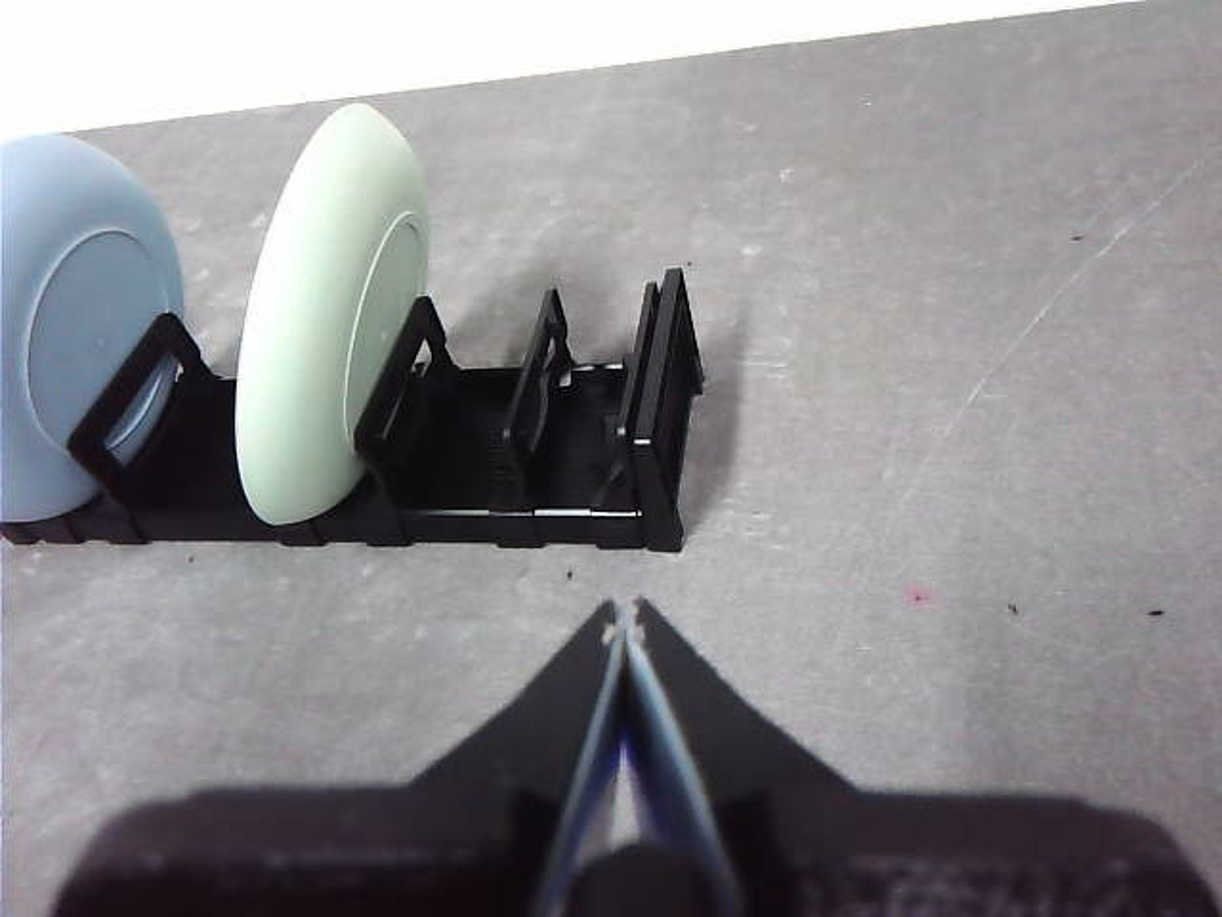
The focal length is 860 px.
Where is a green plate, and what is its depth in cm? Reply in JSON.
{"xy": [329, 308], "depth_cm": 33.4}
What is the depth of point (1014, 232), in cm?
51.2
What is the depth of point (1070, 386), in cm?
42.8
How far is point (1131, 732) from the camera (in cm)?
31.9
